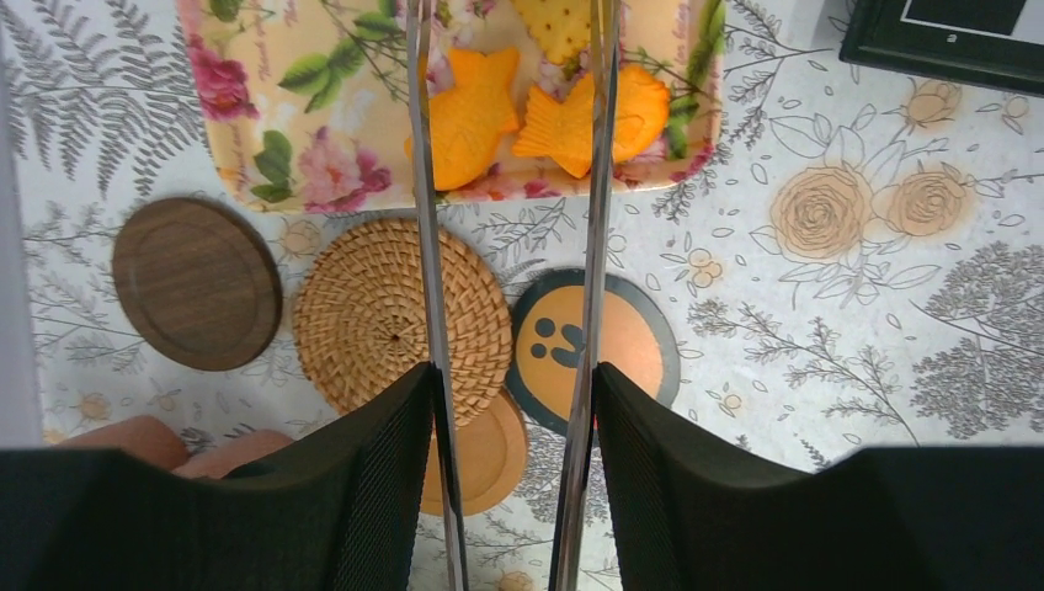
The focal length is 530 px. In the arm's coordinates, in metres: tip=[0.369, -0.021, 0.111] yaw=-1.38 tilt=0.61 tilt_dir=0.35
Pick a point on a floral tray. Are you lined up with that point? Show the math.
Floral tray: at (298, 60)
Going straight down, the gripper lands at: (542, 285)
Gap right in the image ≈ -0.106 m
Gap up in the image ≈ 0.096 m
Image right, in the arm's axes = (cos(yaw), sin(yaw)) = (cos(-1.38), sin(-1.38)) = (0.190, -0.982)
Image up, in the arm's axes = (-sin(yaw), cos(yaw)) = (0.982, 0.190)
Move = gap right × image right + gap up × image up = -0.106 × (0.190, -0.982) + 0.096 × (0.982, 0.190) = (0.074, 0.122) m
New position = tip + move = (0.369, -0.021) + (0.074, 0.122) = (0.443, 0.101) m
Length of the move = √(0.074² + 0.122²) = 0.143 m
Lined up (within 0.02 m)? 0.143 ≥ 0.02, so no
